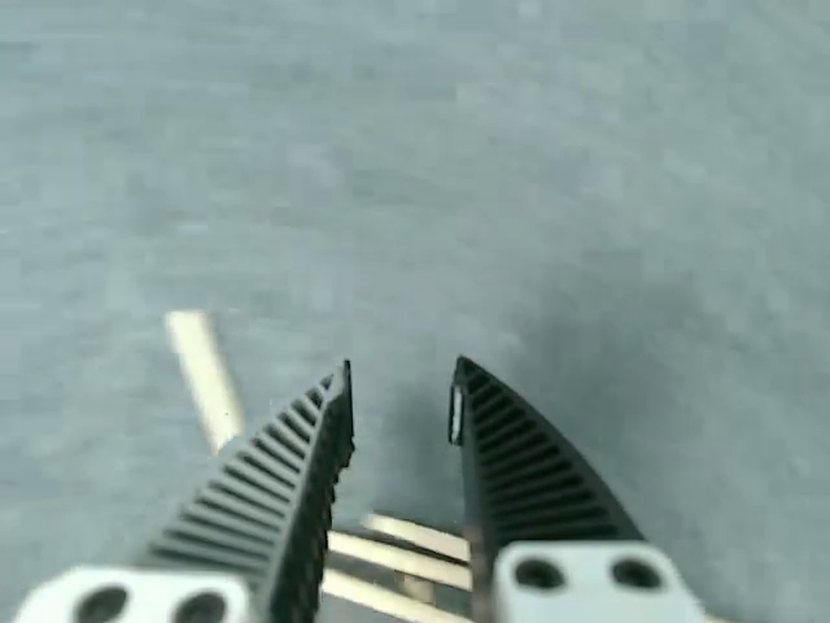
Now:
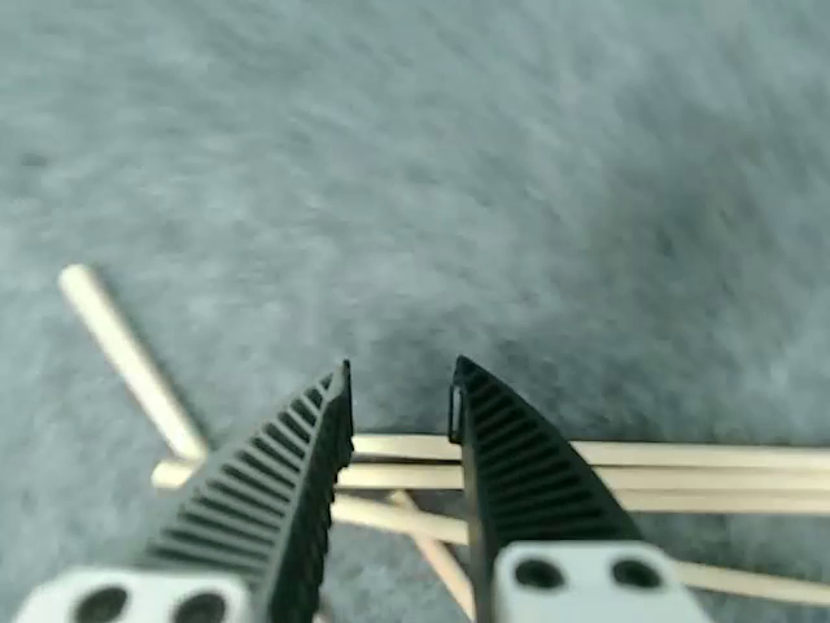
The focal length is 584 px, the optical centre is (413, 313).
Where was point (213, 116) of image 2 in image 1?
[347, 218]
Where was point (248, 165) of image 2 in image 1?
[363, 265]
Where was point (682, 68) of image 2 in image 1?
[716, 288]
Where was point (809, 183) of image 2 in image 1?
[792, 403]
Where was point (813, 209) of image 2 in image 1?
[791, 425]
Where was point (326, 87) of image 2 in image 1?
[443, 222]
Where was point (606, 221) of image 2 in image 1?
[634, 390]
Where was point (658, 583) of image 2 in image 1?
on the gripper
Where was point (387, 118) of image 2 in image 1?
[484, 260]
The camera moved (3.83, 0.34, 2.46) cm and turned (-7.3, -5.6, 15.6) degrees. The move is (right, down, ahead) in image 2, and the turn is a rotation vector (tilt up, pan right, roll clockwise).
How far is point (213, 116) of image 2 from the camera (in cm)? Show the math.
In image 1: (347, 218)
Lens distortion: small
Without the rotation = (347, 218) rotated by (7.3, 5.6, -15.6) degrees = (369, 156)
Shift in x = 369 - 213 = 156 px
Pixels from centre = 369 - 413 = -44 px
Depth = (focal length × move right - pixels from centre × move ahead) / shift = (584 × 3.83 - (-44) × 2.46) / 156 = (2236.72 - (-108.24)) / 156 = 2344.96 / 156 = 15.0 cm
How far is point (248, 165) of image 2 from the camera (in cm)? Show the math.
In image 1: (363, 265)
Lens distortion: small
Without the rotation = (363, 265) rotated by (7.3, 5.6, -15.6) degrees = (398, 198)
Shift in x = 398 - 248 = 150 px
Pixels from centre = 398 - 413 = -15 px
Depth = (focal length × move right - pixels from centre × move ahead) / shift = (584 × 3.83 - (-15) × 2.46) / 150 = (2236.72 - (-36.9)) / 150 = 2273.62 / 150 = 15.2 cm
